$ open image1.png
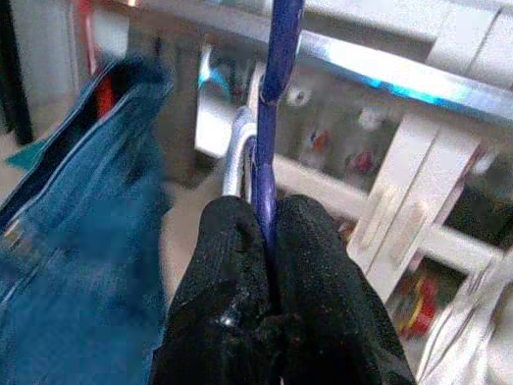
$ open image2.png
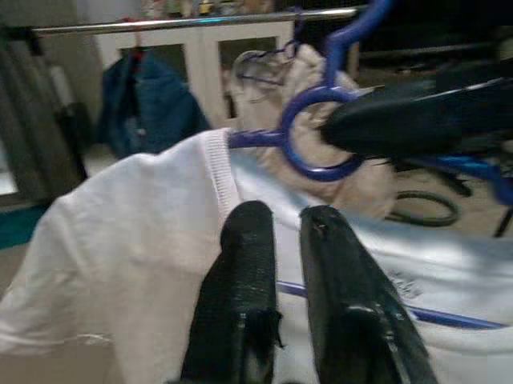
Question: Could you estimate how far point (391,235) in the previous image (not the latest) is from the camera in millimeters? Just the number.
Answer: 736

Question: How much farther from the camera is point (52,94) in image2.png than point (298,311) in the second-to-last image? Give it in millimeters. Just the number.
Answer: 614

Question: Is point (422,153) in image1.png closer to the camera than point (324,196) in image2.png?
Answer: yes

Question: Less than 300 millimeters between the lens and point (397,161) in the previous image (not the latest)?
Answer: no

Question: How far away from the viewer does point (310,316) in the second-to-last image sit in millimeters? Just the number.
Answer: 63

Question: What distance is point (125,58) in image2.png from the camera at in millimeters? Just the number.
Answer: 712

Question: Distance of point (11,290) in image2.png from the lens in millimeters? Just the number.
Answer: 273

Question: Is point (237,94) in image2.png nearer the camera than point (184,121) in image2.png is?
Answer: no

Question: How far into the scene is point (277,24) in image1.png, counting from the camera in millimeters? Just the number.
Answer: 74

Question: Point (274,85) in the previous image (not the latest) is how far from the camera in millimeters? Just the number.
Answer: 81

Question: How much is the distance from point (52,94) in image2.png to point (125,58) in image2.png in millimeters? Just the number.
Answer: 170

